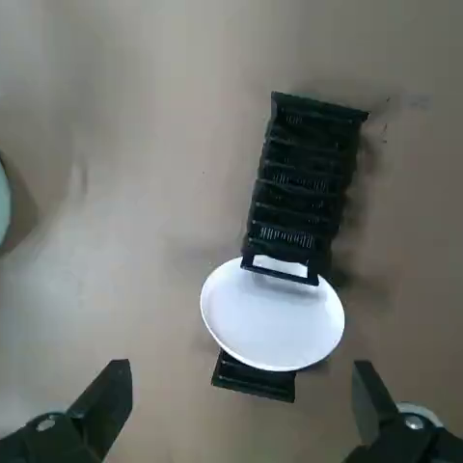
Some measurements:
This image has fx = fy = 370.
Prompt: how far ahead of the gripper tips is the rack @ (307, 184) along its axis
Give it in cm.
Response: About 35.0 cm

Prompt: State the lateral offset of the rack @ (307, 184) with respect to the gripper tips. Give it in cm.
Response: Right 6.3 cm

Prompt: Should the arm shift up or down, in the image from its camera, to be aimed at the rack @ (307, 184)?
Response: Up

